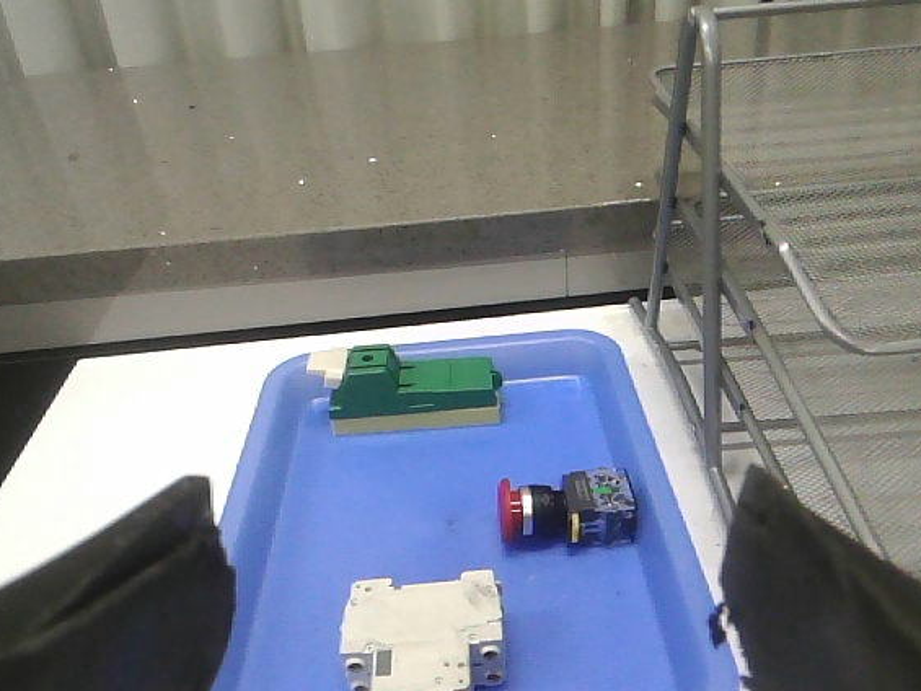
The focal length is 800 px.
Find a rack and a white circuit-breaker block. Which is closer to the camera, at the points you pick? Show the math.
Rack: at (845, 219), depth ≈ 44.2 cm
White circuit-breaker block: at (421, 644), depth ≈ 36.9 cm
Comparison: 36.9 < 44.2
Closer to the camera: white circuit-breaker block
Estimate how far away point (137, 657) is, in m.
0.08
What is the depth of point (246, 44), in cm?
113.0
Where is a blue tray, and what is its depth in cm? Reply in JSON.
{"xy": [616, 667], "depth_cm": 39.3}
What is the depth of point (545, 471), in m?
0.51
